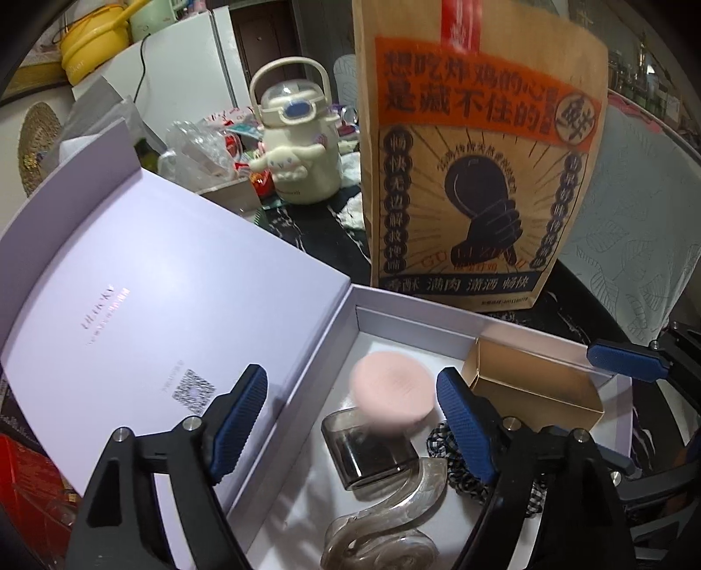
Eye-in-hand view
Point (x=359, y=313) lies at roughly 19.6 centimeters from the camera.
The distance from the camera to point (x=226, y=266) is 15.4 centimeters.
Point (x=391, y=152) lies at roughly 11.9 centimeters from the camera.
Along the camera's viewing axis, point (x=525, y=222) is 14.4 centimeters out.
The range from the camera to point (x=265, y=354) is 13.9 centimeters.
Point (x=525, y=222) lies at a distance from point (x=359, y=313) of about 13.4 centimeters.
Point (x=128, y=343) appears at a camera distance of 11.4 centimeters.
